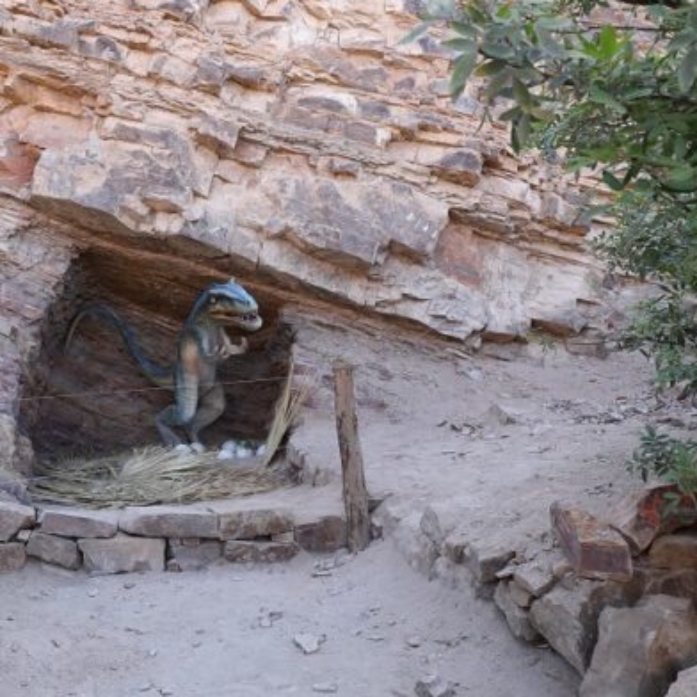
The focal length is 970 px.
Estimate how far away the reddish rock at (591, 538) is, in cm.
367.2
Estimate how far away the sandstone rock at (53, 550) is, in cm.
543.0
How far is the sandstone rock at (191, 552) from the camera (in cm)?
564.8
